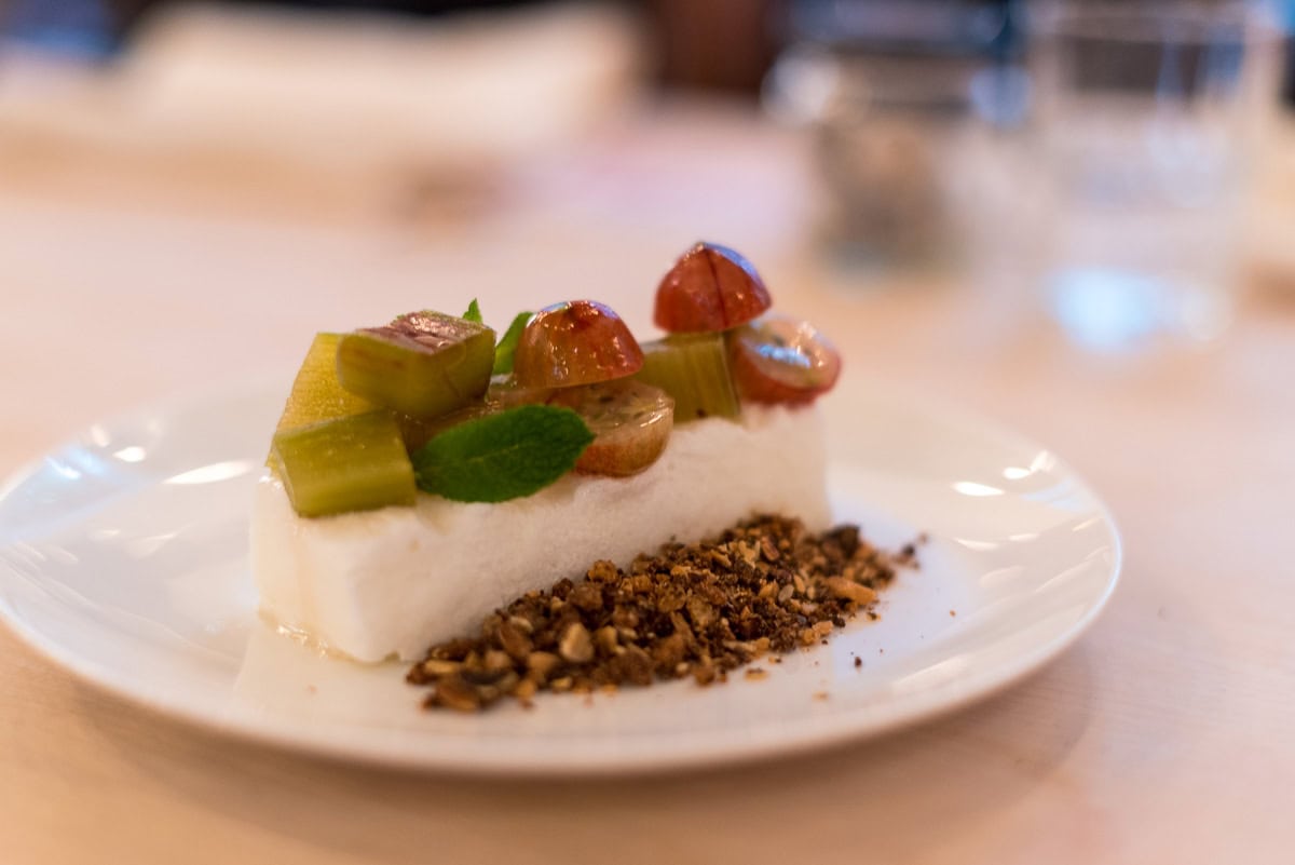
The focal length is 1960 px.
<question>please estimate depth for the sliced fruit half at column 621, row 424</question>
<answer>33.6 centimetres.</answer>
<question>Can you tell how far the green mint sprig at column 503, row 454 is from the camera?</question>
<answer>31.9 centimetres.</answer>
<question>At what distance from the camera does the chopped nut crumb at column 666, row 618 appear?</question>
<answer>32.0 centimetres.</answer>
